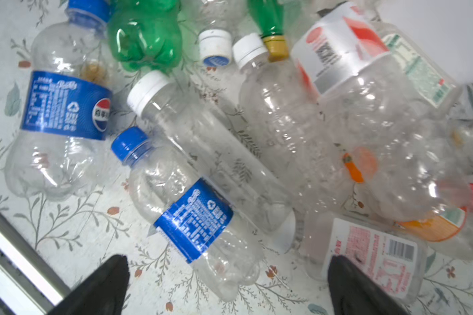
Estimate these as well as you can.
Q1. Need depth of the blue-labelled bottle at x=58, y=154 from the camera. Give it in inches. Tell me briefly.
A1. Maybe 7 inches.

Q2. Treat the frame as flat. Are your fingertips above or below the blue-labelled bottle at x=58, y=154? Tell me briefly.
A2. The fingertips appear below the blue-labelled bottle at x=58, y=154 in the frame.

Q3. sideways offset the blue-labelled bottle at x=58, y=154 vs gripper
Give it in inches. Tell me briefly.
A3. About 5 inches left, I think.

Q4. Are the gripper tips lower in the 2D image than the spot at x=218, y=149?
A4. Yes.

